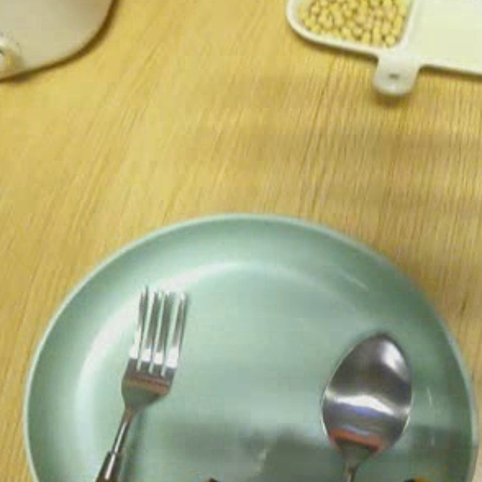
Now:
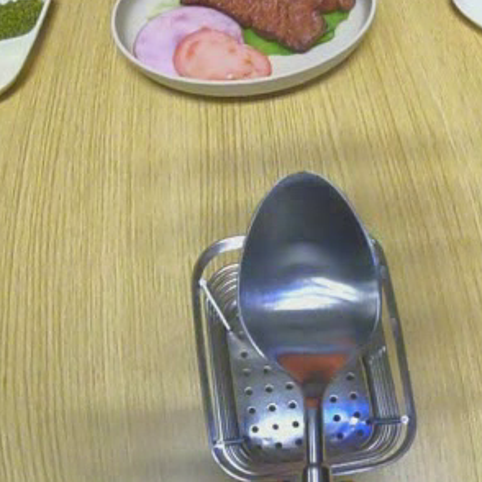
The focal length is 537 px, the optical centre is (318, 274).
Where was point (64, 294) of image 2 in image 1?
out of view
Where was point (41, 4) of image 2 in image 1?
out of view
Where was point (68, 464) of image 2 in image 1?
out of view
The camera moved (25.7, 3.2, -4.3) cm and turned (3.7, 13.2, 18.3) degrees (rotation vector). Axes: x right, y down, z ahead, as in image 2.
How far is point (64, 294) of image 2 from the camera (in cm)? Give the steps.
Match in image 1: out of view, so can't triangulate
Estimated depth ≈ 31.0 cm
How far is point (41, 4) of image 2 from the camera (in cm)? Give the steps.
Match in image 1: out of view, so can't triangulate
Estimated depth ≈ 40.7 cm
